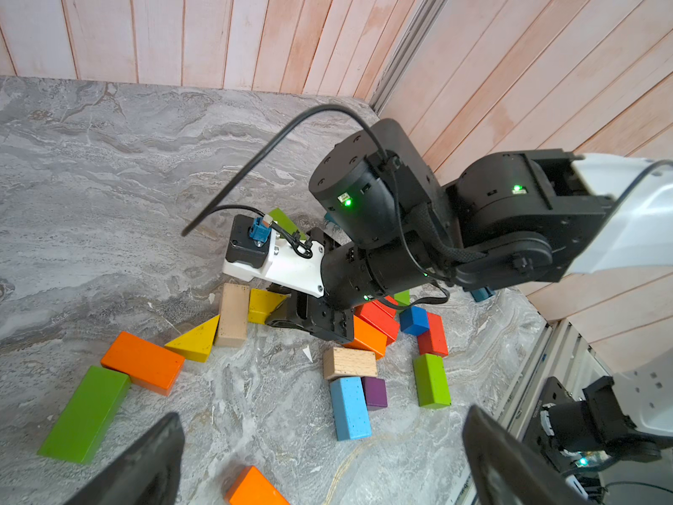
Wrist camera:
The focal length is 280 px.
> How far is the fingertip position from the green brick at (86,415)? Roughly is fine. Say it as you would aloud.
nine inches
